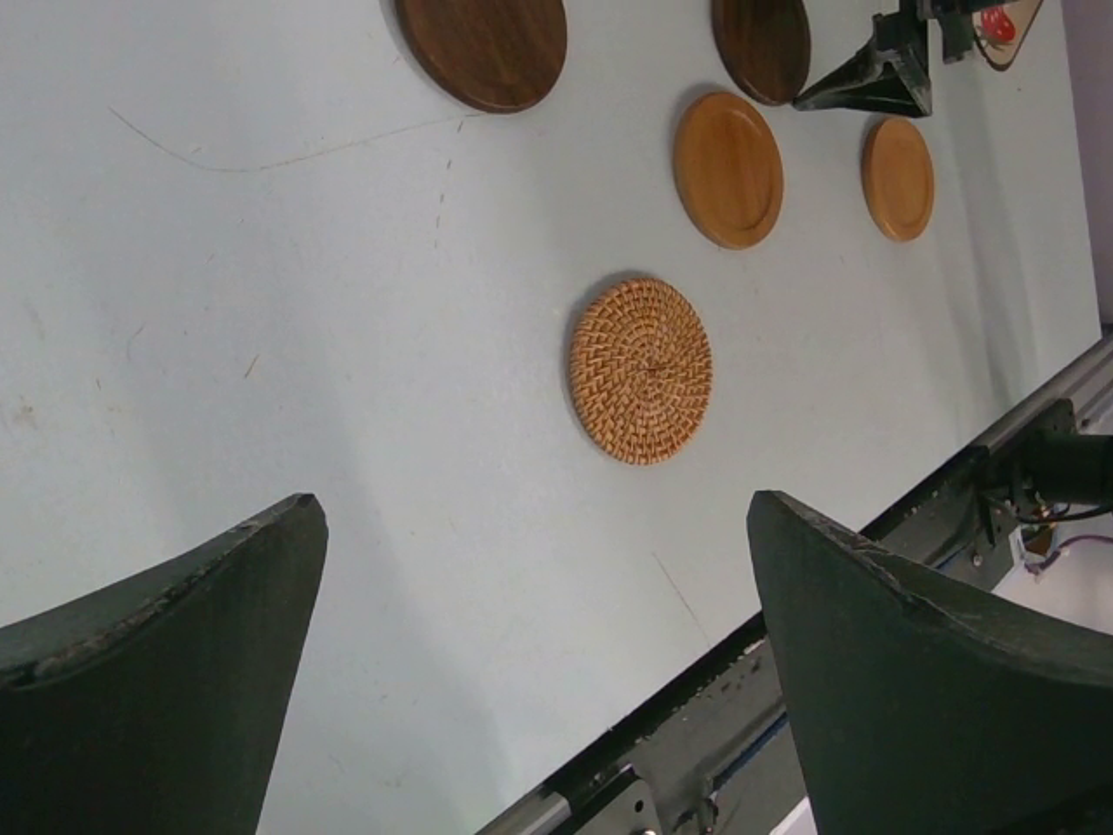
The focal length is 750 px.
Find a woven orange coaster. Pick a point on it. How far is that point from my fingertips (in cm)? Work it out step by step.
Where the fingertips would meet: pixel (533, 514), depth ≈ 14.9 cm
Woven orange coaster: pixel (640, 343), depth ≈ 39.4 cm
Ahead = object depth - fingertip depth = 39.4 - 14.9 = 24.5 cm
Right of the fingertips ≈ 5.4 cm
Down from the fingertips ≈ -5.8 cm
Distance = √(ahead² + right² + down²) = √(24.5² + 5.4² + (-5.8)²) = 25.7 cm
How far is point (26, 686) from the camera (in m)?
0.06
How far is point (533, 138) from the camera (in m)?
0.36
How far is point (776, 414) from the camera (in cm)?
46.9
